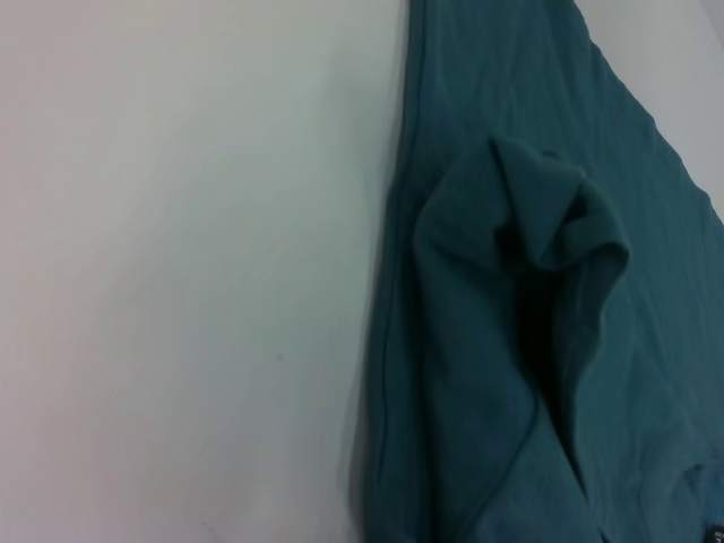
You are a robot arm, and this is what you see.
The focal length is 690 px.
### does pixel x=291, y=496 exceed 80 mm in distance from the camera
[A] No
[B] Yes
[B]

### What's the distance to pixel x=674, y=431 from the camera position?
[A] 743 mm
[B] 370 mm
[B]

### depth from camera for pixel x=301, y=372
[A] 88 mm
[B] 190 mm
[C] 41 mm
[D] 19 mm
[B]

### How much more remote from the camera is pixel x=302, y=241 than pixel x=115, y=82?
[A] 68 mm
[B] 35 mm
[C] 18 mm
[B]

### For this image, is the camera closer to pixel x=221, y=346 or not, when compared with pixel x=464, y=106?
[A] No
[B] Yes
[B]

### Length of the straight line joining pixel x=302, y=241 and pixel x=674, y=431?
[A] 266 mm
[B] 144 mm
[A]

